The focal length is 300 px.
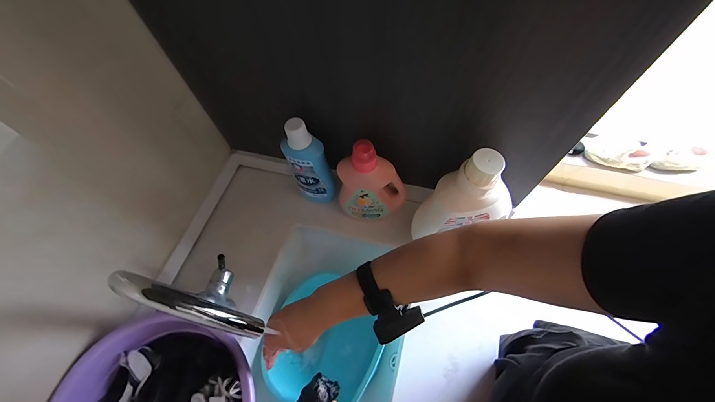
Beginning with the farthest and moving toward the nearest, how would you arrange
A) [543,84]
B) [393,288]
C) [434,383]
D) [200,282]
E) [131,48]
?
[200,282], [434,383], [131,48], [543,84], [393,288]

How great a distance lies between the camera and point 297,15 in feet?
1.327

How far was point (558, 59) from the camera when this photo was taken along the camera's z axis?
14.90 inches

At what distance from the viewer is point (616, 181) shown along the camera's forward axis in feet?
5.039

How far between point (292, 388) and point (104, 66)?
0.665m

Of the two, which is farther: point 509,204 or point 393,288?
point 509,204

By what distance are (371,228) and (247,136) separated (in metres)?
0.363

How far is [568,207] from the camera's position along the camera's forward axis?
1666 millimetres

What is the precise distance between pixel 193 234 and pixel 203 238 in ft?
0.073

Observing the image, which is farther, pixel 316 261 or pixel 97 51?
pixel 316 261

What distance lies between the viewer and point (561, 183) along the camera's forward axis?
1.658m

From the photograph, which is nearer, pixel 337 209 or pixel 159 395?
pixel 159 395

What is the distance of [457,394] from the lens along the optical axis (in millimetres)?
538

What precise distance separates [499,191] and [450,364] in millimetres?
334

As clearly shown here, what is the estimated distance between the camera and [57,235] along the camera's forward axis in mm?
458

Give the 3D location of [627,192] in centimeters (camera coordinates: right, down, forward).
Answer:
(140.8, -4.6, 157.4)

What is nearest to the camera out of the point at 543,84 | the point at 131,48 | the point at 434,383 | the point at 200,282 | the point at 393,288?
the point at 393,288

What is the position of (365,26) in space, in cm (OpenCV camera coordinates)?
(1.1, -22.8, 39.4)

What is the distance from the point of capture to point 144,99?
538 mm

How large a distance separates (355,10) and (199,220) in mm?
569

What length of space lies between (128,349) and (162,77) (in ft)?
1.623

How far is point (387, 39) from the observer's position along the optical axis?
400 mm

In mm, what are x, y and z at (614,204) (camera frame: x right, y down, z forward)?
(1375, 18, 1620)
